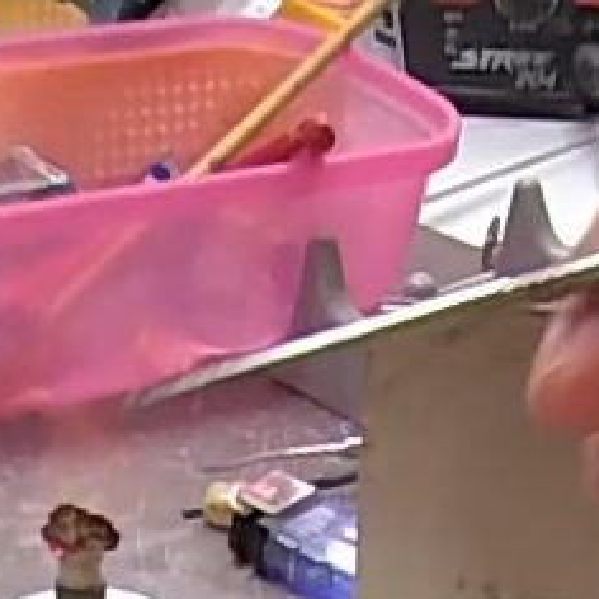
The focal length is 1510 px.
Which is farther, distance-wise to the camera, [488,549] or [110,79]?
[110,79]

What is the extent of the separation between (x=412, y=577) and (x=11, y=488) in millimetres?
134

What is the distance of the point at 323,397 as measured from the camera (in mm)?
397

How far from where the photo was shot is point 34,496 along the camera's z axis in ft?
1.130

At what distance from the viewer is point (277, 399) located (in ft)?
1.309

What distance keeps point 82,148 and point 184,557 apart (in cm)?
18.8

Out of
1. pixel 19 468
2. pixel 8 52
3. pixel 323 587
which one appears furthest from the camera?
pixel 8 52

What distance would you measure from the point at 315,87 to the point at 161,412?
129 millimetres

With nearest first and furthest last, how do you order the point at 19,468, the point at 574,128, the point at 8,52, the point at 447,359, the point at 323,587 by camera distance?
1. the point at 447,359
2. the point at 323,587
3. the point at 19,468
4. the point at 8,52
5. the point at 574,128

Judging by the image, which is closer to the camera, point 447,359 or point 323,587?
point 447,359

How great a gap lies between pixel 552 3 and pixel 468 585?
1.456ft

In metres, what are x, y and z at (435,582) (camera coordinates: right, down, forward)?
(0.023, 0.047, 0.247)

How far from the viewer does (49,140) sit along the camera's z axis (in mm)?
464

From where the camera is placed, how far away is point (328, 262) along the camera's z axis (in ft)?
1.304

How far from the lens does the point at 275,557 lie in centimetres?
31.7

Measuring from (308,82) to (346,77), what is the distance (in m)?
0.017

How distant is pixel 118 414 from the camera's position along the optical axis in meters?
0.386

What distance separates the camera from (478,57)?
25.78 inches

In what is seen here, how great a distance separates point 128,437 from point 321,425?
49 millimetres

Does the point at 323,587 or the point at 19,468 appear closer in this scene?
the point at 323,587

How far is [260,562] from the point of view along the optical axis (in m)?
0.318

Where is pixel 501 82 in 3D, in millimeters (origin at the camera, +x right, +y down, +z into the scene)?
(87, -93, 659)

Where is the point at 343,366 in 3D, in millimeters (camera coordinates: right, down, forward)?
(12, 18, 397)
